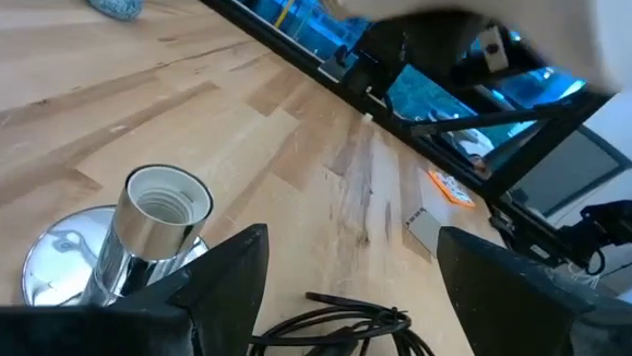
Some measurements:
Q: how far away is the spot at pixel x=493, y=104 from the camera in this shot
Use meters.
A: 1.014 meters.
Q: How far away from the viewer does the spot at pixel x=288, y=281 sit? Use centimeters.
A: 28.0 centimeters.
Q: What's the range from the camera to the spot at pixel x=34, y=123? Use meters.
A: 0.255 meters.
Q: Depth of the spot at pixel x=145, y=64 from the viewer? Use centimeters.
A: 40.1 centimeters.
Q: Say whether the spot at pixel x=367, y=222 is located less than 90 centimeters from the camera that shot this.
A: Yes.
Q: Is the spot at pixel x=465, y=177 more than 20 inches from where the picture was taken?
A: Yes.
